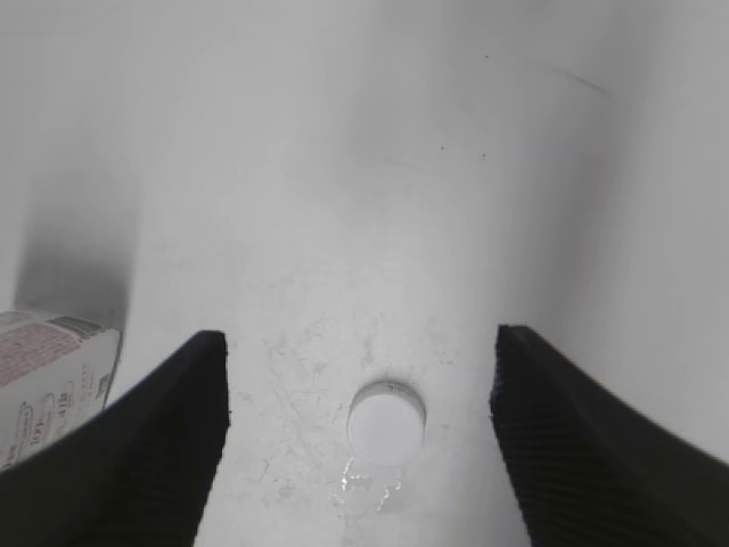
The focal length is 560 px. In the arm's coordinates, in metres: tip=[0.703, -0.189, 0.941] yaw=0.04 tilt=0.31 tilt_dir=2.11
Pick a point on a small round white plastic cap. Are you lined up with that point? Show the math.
Small round white plastic cap: pixel (386, 423)
Spot straight below the gripper: (404, 254)
Gap right in the image ~ -0.008 m
Gap up in the image ~ -0.085 m
Image right, in the arm's axes = (cos(yaw), sin(yaw)) = (cos(0.04), sin(0.04)) = (0.999, 0.040)
Image up, in the arm's axes = (-sin(yaw), cos(yaw)) = (-0.040, 0.999)
Move = gap right * image right + gap up * image up = -0.008 * (0.999, 0.040) + (-0.085) * (-0.040, 0.999) = (-0.005, -0.085) m
New position = tip + move = (0.703, -0.189) + (-0.005, -0.085) = (0.698, -0.274) m
Length of the move = sqrt((-0.005)**2 + (-0.085)**2) = 0.085 m
Lined up (within 0.02 m)? 0.085 >= 0.02, so no
